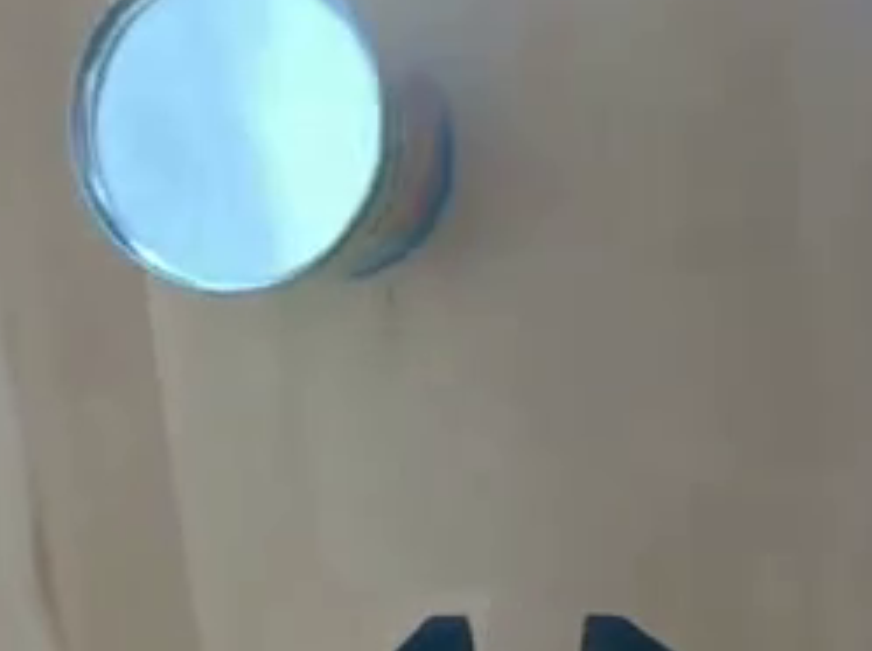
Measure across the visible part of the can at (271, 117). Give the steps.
Physical size ~ 6.7 cm
Edge pixels: (133, 262), (359, 27)
Apparent size = sqrt((359 - 133)**2 + (262 - 27)**2) = 326 px
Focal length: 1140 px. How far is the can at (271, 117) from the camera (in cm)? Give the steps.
Depth = focal length * physical size / apparent size = 1140 * 6.7 / 326 = 23.4 cm
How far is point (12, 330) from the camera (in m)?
0.353
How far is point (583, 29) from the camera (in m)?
0.306
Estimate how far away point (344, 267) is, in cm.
29.5
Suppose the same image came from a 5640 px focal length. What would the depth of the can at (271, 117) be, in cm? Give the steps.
Depth = focal length * physical size / apparent size = 5640 * 6.7 / 326 = 115.9 cm
